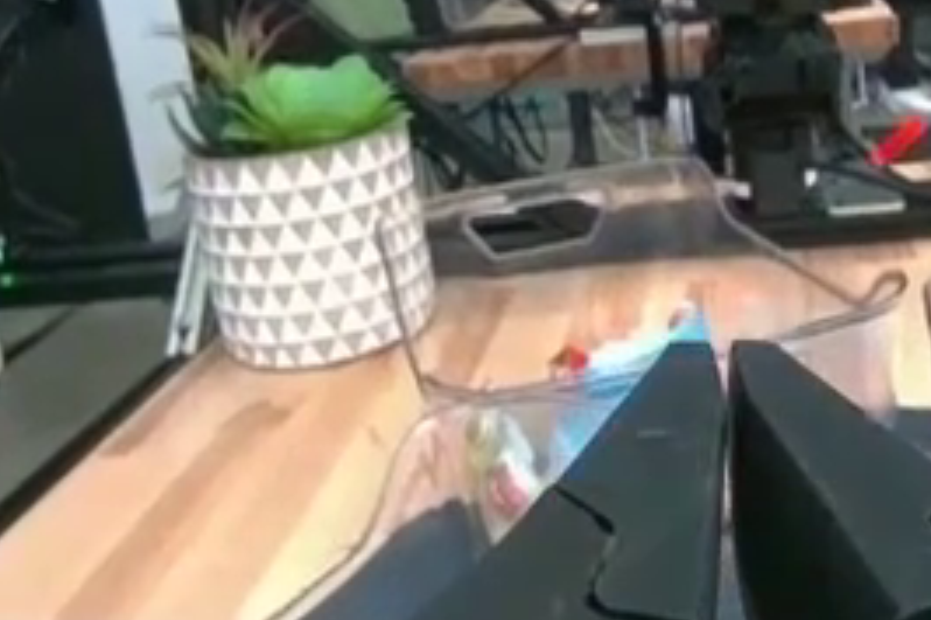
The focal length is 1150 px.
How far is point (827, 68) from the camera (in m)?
0.726
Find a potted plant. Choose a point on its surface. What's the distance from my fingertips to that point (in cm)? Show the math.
Where the fingertips would meet: pixel (743, 403), depth ≈ 10.9 cm
Potted plant: pixel (295, 127), depth ≈ 62.8 cm
Ahead = object depth - fingertip depth = 62.8 - 10.9 = 51.9 cm
Right of the fingertips ≈ -19.6 cm
Down from the fingertips ≈ -6.3 cm
Total distance = √(ahead² + right² + down²) = √(51.9² + (-19.6)² + (-6.3)²) = 55.8 cm
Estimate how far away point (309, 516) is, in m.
0.495
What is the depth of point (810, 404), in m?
0.090
